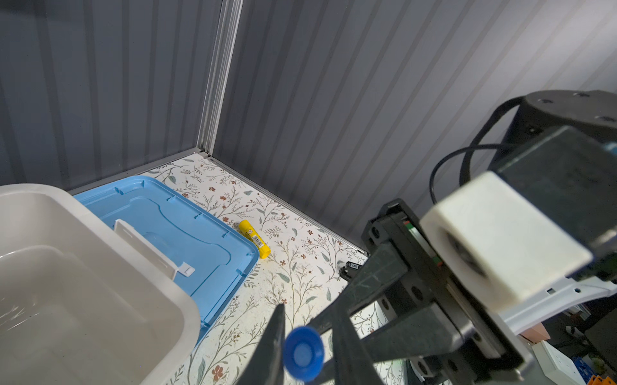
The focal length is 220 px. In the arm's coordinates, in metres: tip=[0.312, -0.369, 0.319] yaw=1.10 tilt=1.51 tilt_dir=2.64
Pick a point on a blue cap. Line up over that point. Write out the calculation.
Blue cap: at (302, 353)
Spot straight below the gripper: below the image
Error right in the image ≈ -0.003 m
Error up in the image ≈ -0.015 m (measured parallel to the ground, though from here the point appears above the landing spot)
Image right, in the arm's axes = (cos(yaw), sin(yaw)) = (cos(1.10), sin(1.10)) = (0.454, 0.891)
Image up, in the arm's axes = (-sin(yaw), cos(yaw)) = (-0.891, 0.454)
Move = error right * image right + error up * image up = -0.003 * (0.454, 0.891) + (-0.015) * (-0.891, 0.454) = (0.012, -0.009) m
Target = tip + move = (0.312, -0.369) + (0.012, -0.009) = (0.324, -0.378) m
Distance to move = sqrt(0.012^2 + (-0.009)^2) = 0.015 m
Lined up to begin with (within 0.02 m)? 0.015 < 0.02, so yes
